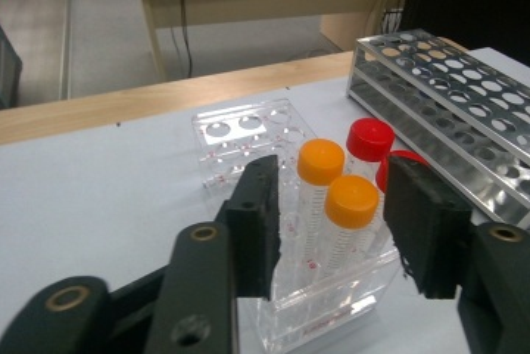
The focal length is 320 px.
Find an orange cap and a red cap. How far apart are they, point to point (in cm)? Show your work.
Orange cap: pixel (351, 202), depth ≈ 12.3 cm
Red cap: pixel (370, 136), depth ≈ 14.3 cm
Gap in the image plane ≈ 3.0 cm
Depth gap = 14.3 - 12.3 = 2.0 cm
Straight-line distance = √(gap in the image plane² + depth gap²) = √(3.0² + 2.0²) = 3.6 cm
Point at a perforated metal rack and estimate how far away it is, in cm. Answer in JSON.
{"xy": [516, 149], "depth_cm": 23.6}
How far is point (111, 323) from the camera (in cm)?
6.1
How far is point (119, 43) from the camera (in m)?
2.013
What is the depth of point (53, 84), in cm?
161.8
